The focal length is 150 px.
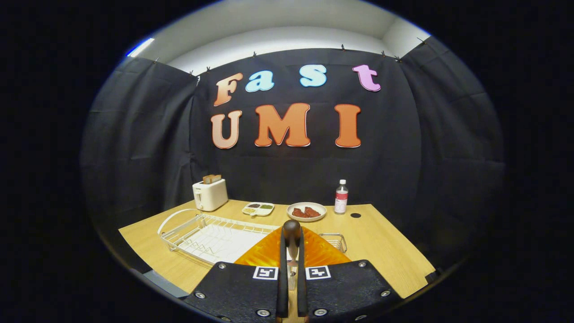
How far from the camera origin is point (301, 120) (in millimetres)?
845

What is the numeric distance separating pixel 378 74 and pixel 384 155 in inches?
27.56

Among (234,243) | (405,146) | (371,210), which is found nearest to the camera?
(234,243)

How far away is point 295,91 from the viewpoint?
33.09 inches

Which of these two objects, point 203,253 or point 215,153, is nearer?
point 203,253

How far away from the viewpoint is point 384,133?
756 millimetres

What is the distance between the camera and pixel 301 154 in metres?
0.863

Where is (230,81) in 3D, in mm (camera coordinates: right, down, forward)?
(-495, -798, 923)

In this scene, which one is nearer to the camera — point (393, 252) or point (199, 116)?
point (393, 252)

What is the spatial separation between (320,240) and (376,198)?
867 millimetres

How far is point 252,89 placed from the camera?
0.898 meters

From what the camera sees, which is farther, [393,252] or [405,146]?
[405,146]

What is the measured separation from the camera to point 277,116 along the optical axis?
871mm

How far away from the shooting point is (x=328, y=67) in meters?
0.782

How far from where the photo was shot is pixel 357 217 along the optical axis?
58.7 cm

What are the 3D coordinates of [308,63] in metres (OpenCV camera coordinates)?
(0.121, -0.858, 0.806)

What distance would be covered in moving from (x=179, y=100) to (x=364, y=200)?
1654mm

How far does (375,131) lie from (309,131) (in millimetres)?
413

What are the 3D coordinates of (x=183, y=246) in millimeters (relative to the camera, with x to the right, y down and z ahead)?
(-372, 312, 322)

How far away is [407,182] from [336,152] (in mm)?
553

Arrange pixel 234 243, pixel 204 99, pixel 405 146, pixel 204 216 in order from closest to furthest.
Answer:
pixel 234 243 < pixel 204 216 < pixel 405 146 < pixel 204 99

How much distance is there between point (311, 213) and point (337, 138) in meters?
0.502

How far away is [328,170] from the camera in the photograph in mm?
840
